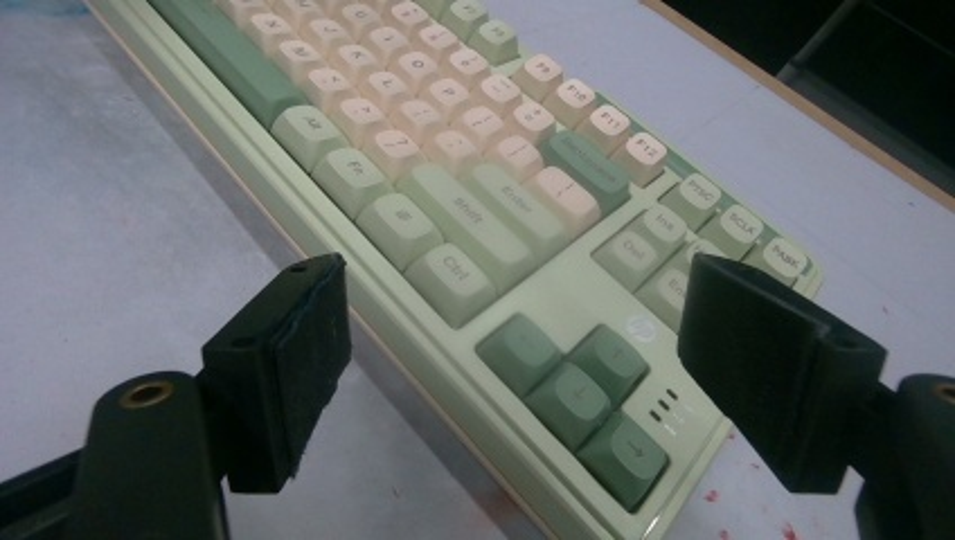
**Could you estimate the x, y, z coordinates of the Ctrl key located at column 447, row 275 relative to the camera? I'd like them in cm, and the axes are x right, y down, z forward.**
(-0.8, 0.2, 13.9)

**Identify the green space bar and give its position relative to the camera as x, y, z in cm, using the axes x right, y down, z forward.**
(-7.9, -6.8, 16.7)

